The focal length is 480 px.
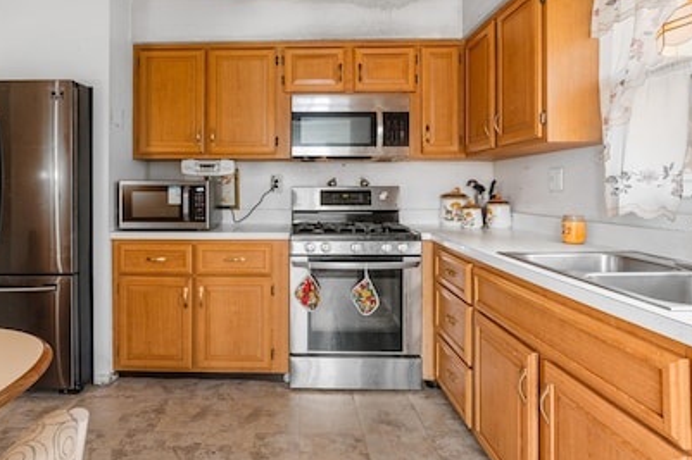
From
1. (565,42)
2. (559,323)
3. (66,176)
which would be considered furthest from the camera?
(66,176)

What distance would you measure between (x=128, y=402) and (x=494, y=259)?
6.71 feet

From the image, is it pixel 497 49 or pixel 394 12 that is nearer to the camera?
pixel 497 49

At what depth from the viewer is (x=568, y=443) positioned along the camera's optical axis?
1.50 metres

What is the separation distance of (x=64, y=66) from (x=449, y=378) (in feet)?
9.39

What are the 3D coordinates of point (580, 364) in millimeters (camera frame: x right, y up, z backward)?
(611, -350, -1425)

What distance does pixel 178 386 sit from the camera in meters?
2.84

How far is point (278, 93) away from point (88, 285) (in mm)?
1668

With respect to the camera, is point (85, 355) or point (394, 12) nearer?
point (85, 355)

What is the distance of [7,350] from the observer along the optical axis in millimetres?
1083

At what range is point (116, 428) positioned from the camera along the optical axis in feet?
7.65

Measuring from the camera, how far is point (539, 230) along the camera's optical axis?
9.35 feet

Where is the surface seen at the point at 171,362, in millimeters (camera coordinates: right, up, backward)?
(-1053, -786, -2857)

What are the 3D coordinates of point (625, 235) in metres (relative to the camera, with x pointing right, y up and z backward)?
(1.09, -0.01, -2.10)

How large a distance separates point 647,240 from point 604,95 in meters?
0.57

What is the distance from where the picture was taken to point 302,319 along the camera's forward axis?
283 cm

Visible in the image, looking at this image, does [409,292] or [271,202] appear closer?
[409,292]

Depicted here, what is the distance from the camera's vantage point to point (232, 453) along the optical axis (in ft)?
7.14

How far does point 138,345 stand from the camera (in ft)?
9.32

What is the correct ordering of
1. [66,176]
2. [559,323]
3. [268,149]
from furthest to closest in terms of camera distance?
[268,149], [66,176], [559,323]

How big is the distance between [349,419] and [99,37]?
262cm

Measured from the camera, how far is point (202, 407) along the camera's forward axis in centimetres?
260

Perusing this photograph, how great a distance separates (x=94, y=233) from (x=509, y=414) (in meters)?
2.37
